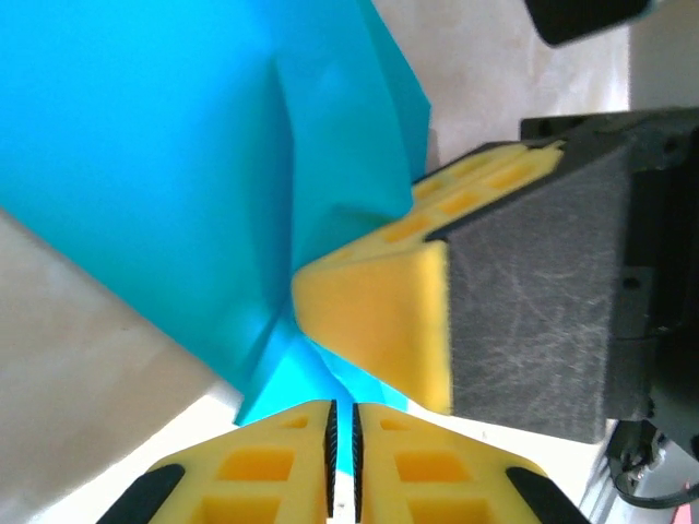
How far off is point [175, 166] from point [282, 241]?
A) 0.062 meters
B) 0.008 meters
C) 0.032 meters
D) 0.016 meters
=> C) 0.032 meters
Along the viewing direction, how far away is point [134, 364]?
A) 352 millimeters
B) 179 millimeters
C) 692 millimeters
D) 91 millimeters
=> D) 91 millimeters
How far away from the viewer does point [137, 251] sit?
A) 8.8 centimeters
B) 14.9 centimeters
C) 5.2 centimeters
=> A) 8.8 centimeters
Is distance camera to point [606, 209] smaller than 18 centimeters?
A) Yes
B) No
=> A) Yes
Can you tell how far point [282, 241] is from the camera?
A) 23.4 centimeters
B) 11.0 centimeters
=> B) 11.0 centimeters
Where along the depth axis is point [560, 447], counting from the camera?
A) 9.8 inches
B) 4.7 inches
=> A) 9.8 inches
